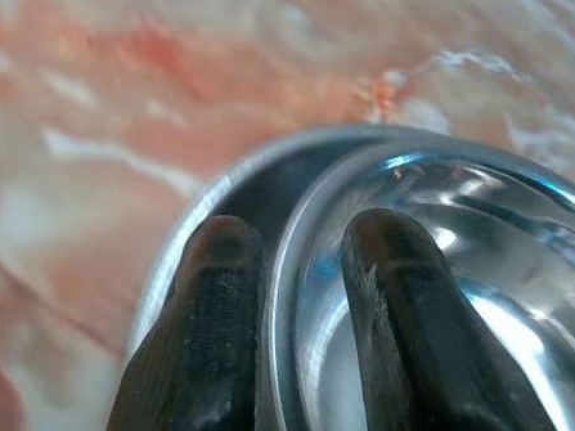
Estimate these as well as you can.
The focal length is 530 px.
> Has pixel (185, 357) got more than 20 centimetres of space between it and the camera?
No
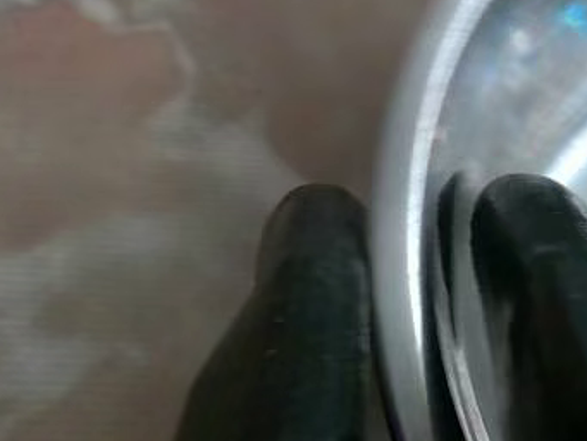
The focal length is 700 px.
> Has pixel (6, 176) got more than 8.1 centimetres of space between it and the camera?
Yes
